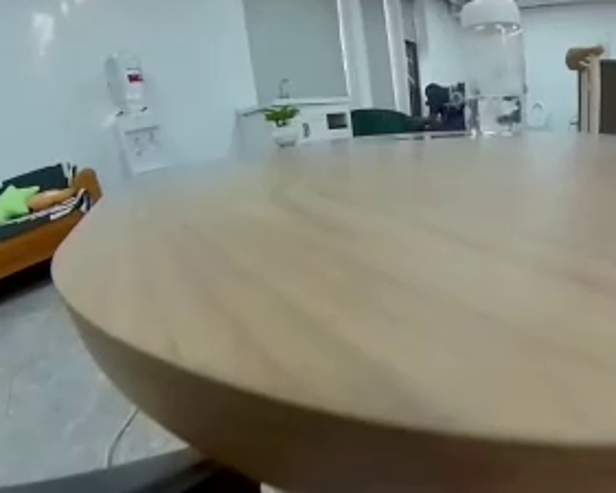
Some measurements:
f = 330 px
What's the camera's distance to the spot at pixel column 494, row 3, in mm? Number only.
274
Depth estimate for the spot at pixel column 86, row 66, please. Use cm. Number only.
196.4
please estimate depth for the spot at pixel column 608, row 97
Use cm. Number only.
106.3
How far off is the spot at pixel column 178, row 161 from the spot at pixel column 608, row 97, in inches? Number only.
107.9
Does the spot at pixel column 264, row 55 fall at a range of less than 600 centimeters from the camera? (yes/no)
yes
